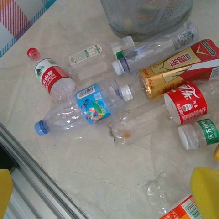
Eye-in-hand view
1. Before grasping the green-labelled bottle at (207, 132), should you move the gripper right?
Yes.
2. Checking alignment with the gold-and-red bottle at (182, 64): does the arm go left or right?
right
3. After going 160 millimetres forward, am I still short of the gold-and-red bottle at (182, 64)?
Yes.
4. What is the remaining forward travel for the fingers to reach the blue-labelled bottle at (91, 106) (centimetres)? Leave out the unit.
23.2
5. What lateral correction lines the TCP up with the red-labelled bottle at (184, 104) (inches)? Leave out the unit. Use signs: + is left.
-5.3
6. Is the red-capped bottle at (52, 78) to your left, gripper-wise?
Yes.
